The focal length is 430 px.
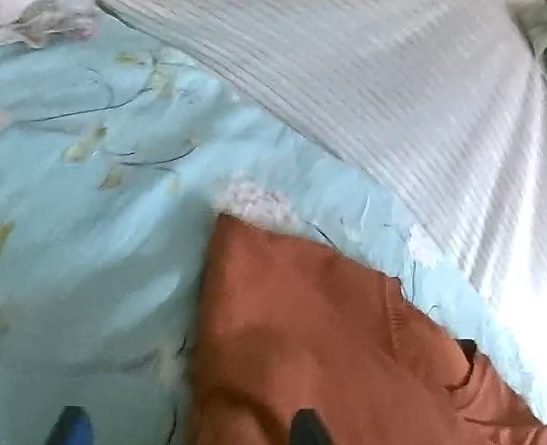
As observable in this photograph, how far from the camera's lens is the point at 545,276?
21.85 inches

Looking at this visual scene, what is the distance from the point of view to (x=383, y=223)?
18.19 inches

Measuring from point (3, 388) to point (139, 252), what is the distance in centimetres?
11.5

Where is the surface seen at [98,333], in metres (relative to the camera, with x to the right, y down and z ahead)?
(-0.081, 0.050, 0.185)

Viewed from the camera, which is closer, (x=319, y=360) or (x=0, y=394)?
(x=0, y=394)

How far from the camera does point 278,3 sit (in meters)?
0.417

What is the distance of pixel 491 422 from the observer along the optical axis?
0.386m

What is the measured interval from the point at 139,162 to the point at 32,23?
7.33 inches

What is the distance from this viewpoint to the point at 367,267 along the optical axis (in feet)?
1.187

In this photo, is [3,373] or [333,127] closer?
[3,373]

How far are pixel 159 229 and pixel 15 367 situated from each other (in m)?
0.131

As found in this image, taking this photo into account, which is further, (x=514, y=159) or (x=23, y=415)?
(x=514, y=159)

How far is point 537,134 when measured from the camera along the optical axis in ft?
1.514

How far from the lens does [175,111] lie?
14.09 inches

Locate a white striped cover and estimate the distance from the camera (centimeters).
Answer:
(338, 12), 41.9 centimeters

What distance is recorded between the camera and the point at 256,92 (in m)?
0.461

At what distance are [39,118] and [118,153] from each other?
0.060m

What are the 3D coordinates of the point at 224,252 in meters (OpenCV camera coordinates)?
(-0.030, 0.018, 0.265)
